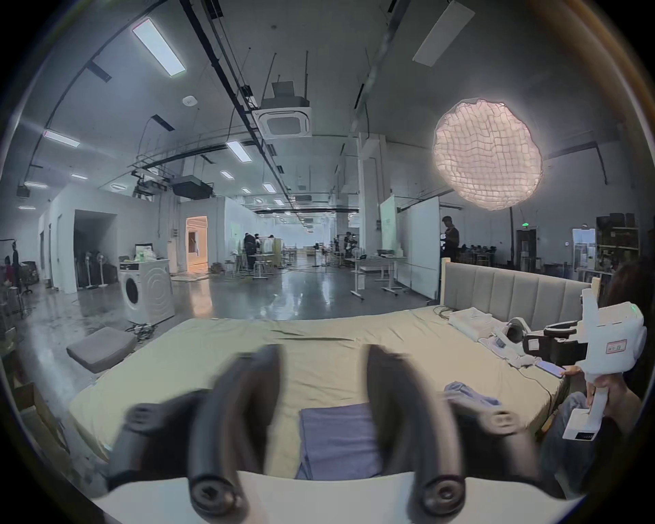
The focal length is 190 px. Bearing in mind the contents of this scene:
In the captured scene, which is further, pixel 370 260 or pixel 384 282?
pixel 384 282

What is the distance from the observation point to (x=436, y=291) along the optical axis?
2.872m

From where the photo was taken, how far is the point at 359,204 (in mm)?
6438

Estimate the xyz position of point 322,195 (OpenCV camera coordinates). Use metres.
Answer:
(-0.229, -2.725, 7.589)

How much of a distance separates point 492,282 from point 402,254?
320.8 centimetres

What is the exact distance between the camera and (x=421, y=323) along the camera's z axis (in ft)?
3.503

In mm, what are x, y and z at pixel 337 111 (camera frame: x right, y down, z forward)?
(275, -4444, 4571)

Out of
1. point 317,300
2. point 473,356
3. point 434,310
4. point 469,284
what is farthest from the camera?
point 317,300

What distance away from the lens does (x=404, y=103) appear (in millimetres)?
3880

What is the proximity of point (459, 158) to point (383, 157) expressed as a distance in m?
5.937

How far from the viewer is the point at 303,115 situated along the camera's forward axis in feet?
8.790

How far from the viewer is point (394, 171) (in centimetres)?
648.4

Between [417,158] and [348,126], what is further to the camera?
[417,158]

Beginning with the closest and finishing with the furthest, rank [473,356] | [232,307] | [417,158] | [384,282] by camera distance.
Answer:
[473,356], [232,307], [384,282], [417,158]

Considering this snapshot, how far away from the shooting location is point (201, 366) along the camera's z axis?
0.619 meters

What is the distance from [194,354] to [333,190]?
304.64 inches

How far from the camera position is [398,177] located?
21.364ft

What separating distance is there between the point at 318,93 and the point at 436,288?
5.342 metres

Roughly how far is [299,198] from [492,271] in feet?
23.943

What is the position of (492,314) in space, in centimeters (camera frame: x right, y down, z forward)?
(97.3, 30.4, 84.6)

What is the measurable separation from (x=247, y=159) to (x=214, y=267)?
3.892 metres

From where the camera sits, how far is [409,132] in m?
5.336
